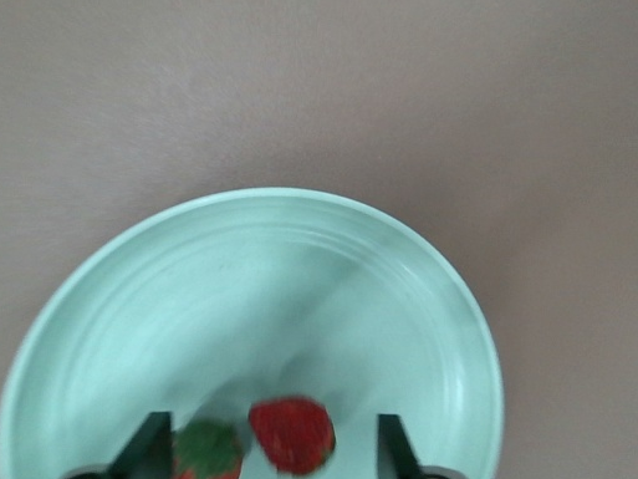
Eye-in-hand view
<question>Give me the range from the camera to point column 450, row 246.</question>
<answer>Approximately 22.8 cm.</answer>
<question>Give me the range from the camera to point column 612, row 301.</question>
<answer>Approximately 25.0 cm.</answer>
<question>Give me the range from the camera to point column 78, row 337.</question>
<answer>Approximately 18.2 cm.</answer>
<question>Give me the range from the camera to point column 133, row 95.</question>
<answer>Approximately 19.2 cm.</answer>
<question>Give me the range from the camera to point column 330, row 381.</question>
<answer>Approximately 21.4 cm.</answer>
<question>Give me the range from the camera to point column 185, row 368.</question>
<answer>Approximately 20.0 cm.</answer>
